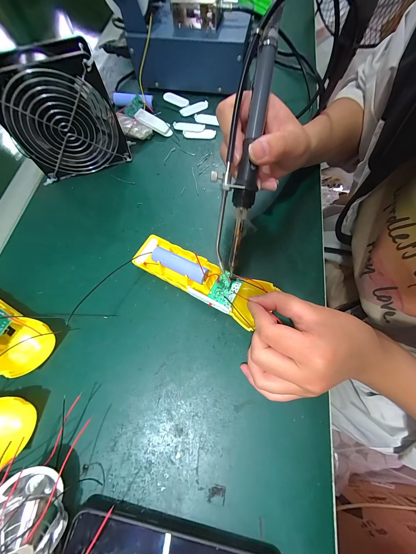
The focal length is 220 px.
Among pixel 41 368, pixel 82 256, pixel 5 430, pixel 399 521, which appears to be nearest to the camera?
pixel 5 430

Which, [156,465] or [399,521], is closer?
[156,465]

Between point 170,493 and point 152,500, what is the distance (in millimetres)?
15

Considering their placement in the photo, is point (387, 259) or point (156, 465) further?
point (387, 259)

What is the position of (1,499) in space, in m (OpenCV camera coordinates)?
(-0.152, 0.165, 0.157)

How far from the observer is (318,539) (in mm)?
166

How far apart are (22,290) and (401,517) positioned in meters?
0.770

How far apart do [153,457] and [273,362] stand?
14.1cm

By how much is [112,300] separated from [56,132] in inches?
8.38

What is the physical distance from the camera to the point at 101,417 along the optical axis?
8.07 inches

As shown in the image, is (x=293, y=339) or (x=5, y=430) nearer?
(x=293, y=339)

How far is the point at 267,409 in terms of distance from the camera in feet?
0.667

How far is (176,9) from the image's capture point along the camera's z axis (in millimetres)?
318

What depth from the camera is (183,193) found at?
1.004 ft

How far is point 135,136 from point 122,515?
0.443m

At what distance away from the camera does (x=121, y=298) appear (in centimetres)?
25.1

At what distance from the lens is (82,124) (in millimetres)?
266

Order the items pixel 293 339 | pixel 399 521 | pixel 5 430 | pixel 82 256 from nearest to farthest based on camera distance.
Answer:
pixel 293 339 → pixel 5 430 → pixel 82 256 → pixel 399 521

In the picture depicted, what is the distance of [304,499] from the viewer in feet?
0.578

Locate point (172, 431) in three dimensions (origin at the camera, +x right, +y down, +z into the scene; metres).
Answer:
(-0.033, 0.145, 0.199)

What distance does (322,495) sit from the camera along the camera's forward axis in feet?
0.578

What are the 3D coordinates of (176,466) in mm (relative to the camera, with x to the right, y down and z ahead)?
(-28, 169, 189)

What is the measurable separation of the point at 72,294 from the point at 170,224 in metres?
0.145
